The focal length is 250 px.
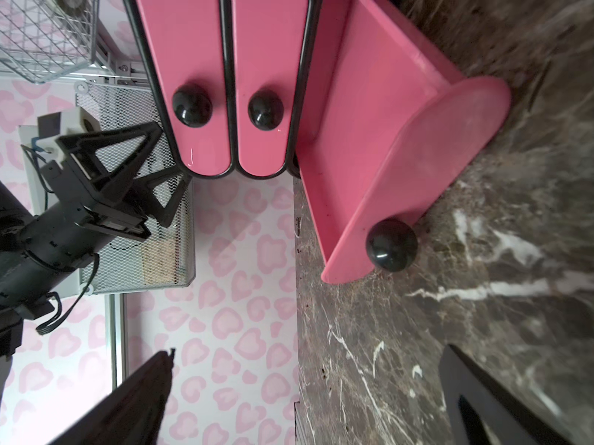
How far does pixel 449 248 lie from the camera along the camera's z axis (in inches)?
5.70

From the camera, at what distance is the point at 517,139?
0.11 m

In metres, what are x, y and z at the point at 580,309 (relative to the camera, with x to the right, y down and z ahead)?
(0.099, 0.028, 0.090)

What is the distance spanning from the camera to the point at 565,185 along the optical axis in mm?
93

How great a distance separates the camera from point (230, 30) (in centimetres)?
17.3

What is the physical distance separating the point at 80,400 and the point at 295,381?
0.48 metres

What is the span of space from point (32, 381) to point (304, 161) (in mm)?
715

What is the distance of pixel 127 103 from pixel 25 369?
561mm

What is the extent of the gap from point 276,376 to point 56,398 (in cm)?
47.5

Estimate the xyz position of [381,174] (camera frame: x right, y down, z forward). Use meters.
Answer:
(0.041, -0.021, 0.121)

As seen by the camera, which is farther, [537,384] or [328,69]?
[328,69]

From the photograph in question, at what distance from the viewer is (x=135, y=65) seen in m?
0.51

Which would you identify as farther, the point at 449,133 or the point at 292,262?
the point at 292,262

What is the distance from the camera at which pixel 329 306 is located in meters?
0.36

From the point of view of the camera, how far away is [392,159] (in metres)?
0.11

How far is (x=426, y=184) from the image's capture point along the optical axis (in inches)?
5.34

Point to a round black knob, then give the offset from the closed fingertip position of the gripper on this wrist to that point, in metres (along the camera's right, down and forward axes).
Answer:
(392, 245), offset (0.052, -0.039, 0.052)

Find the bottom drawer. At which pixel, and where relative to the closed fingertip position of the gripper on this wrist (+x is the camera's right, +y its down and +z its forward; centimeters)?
(382, 115), offset (6.0, -12.4, 9.1)

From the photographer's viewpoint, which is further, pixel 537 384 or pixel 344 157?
pixel 344 157
